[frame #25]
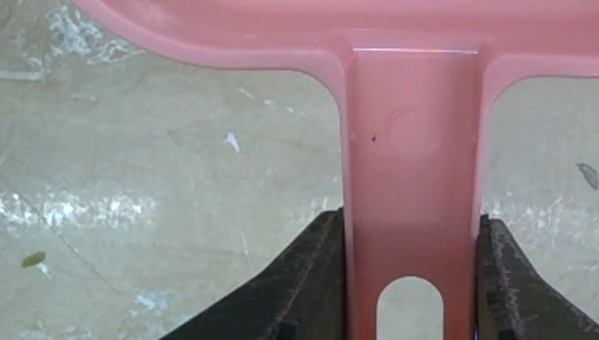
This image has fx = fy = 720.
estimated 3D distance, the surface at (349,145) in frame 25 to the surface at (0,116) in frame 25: 0.190m.
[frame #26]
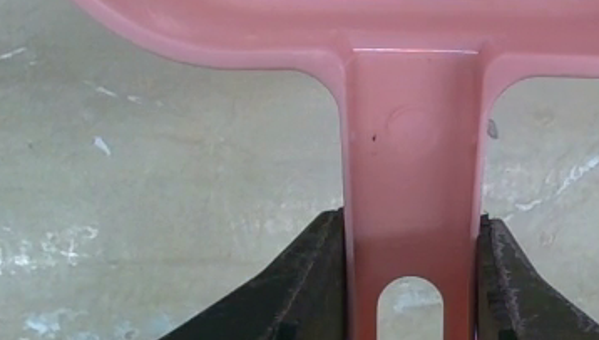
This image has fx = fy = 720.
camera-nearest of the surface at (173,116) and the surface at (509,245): The surface at (509,245).
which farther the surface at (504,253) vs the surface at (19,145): The surface at (19,145).
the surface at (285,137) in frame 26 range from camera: 0.283m.
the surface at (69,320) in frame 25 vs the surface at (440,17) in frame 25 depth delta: 0.166m.
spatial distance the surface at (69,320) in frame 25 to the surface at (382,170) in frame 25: 0.205m.
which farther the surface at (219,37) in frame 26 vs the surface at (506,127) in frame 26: The surface at (506,127) in frame 26.
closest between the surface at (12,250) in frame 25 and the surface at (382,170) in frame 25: The surface at (382,170) in frame 25.
